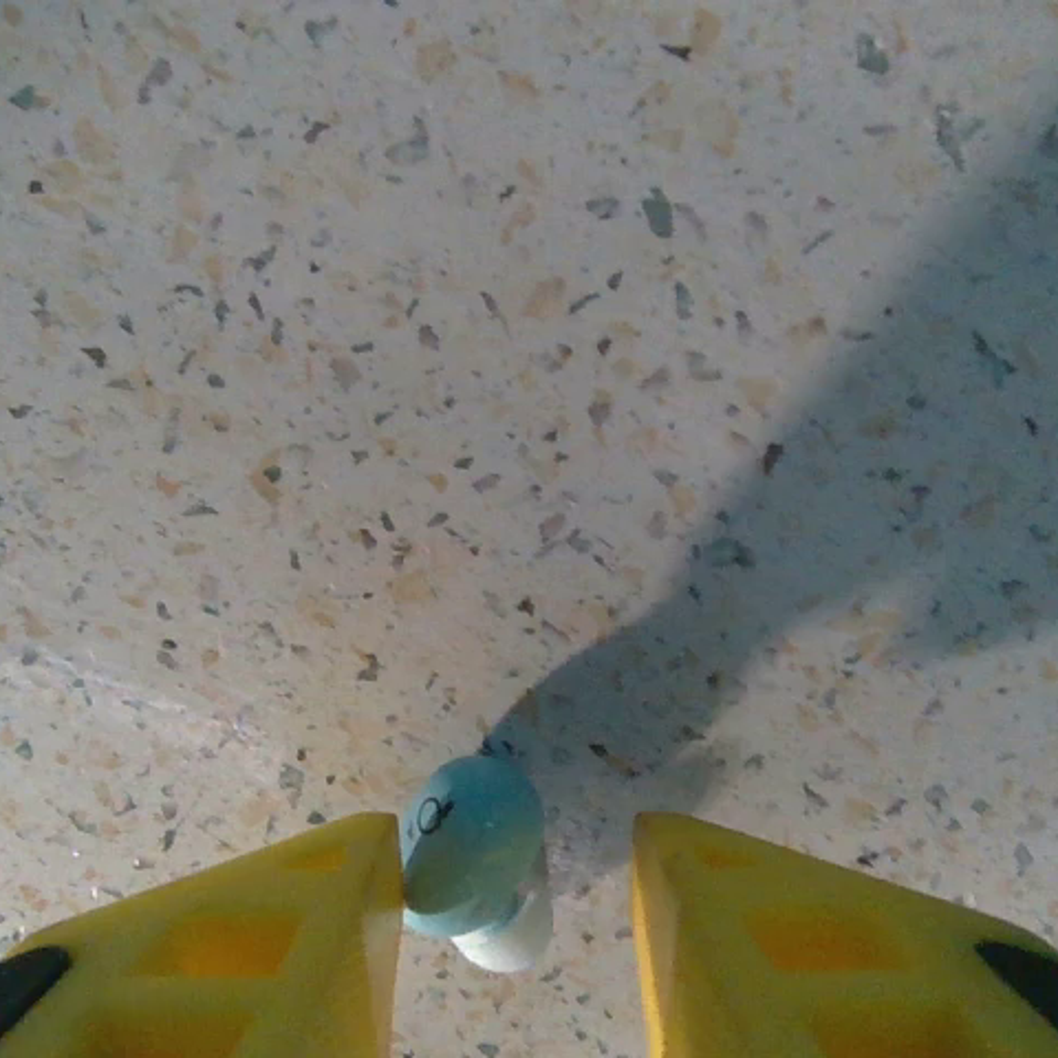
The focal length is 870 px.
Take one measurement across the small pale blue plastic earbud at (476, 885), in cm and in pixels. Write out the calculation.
Physical size ≈ 2.5 cm
Edges: (467, 757), (482, 966)
Size in pixels = √((482 - 467)² + (966 - 757)²) = 210 px
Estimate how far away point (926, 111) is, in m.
0.089
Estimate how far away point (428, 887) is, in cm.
9.2
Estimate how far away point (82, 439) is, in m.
0.097
